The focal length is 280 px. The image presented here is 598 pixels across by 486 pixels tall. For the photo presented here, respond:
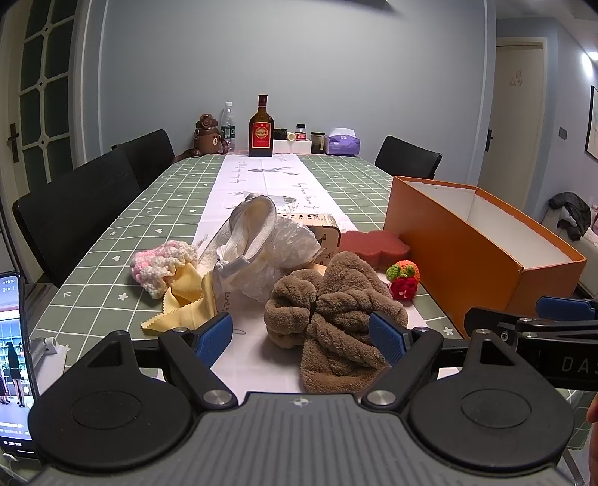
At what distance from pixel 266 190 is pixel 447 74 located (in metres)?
1.278

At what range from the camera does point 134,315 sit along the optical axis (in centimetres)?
27.6

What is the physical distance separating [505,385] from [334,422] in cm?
4.8

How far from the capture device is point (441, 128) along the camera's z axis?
4.258 ft

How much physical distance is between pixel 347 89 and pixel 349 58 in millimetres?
157

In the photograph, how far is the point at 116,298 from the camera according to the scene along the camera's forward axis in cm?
29.5

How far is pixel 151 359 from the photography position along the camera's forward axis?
0.087 metres

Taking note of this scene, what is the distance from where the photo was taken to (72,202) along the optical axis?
0.382m

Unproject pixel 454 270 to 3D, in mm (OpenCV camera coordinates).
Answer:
(188, 26, 304)

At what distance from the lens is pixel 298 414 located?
5.5 cm

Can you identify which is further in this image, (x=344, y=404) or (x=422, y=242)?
(x=422, y=242)

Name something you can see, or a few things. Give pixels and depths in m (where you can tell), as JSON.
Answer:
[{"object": "phone", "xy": [13, 359]}, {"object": "dark red sponge", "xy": [374, 245], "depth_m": 0.398}, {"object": "orange box", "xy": [482, 243], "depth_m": 0.256}, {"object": "crumpled brown plush towel", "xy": [329, 310], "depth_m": 0.236}, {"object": "tissue pack", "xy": [342, 142], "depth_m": 1.173}, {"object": "yellow cloth", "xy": [187, 299], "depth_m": 0.293}]

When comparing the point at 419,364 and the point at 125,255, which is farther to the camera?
the point at 125,255

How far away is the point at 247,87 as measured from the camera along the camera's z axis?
1.056 metres

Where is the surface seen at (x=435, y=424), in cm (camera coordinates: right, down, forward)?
(2.9, 3.8, 4.6)

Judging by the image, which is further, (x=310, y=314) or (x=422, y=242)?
(x=422, y=242)

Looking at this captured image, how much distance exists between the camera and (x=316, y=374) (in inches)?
8.61

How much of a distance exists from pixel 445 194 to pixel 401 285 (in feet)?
0.864
